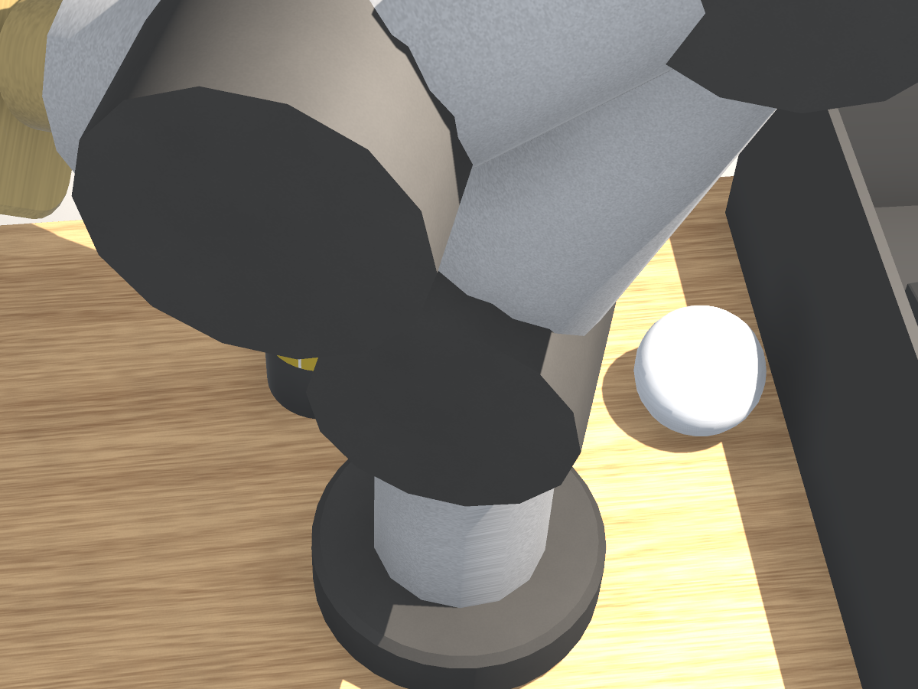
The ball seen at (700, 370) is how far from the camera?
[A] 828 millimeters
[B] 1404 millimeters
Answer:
A
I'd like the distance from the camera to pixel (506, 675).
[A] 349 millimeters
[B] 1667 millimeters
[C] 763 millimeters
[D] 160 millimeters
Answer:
C
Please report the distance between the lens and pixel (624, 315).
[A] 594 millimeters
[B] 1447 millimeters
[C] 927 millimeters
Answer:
C
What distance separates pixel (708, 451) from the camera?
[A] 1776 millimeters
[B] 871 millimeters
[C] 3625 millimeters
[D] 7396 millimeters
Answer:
B
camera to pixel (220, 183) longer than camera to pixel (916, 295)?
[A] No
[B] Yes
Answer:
A
